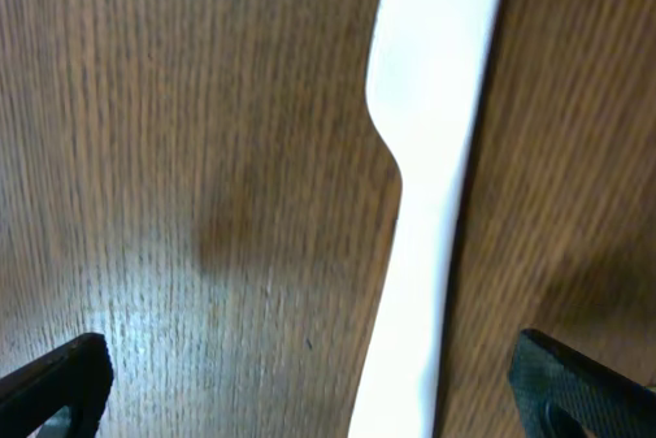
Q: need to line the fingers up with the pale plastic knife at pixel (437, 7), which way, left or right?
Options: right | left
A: right
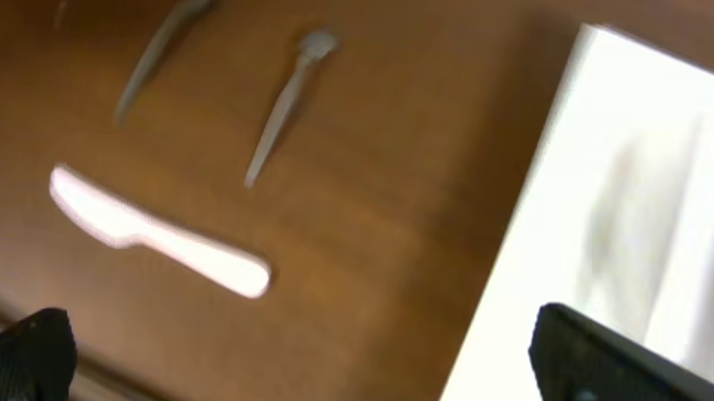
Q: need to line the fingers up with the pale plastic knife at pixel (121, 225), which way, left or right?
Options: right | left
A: left
